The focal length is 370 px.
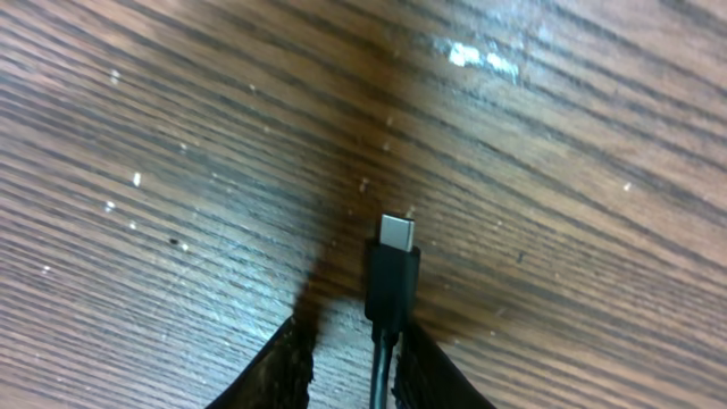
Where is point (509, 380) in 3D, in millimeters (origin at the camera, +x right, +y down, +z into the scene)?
(41, 49, 102)

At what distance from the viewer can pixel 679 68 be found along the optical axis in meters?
0.076

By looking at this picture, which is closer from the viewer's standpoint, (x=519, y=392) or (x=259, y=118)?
(x=259, y=118)

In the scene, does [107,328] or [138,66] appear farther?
[107,328]

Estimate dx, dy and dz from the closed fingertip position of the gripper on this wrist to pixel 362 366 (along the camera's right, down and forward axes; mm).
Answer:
(1, 10, 7)

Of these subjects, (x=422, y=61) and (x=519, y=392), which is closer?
(x=422, y=61)

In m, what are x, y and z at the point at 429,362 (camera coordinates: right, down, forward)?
(0.013, 0.030, 0.069)

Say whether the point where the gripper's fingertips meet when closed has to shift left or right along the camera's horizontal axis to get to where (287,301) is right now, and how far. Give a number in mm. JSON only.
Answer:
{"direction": "left", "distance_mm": 19}

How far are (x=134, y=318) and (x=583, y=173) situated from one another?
0.120 m

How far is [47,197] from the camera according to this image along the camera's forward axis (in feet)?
0.294

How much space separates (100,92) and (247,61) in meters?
0.034

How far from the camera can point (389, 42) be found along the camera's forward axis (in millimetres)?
76

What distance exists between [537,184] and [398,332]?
4.9cm

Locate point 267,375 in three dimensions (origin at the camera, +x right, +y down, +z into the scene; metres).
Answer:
(-0.016, 0.030, 0.064)

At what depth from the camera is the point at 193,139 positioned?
0.275 ft

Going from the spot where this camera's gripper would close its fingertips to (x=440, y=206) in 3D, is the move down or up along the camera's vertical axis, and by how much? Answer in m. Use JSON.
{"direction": "up", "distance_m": 0.034}

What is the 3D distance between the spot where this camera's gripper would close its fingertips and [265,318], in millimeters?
26

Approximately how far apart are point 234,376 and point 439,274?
0.065m

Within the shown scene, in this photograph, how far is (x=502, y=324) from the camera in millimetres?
96

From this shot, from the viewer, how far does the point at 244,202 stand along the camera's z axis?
88 millimetres

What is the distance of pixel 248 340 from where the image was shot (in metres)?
0.100

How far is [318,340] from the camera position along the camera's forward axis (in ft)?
0.327

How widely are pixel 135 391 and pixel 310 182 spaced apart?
8.4 centimetres

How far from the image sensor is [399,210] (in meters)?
0.087

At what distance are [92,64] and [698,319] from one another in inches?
6.21
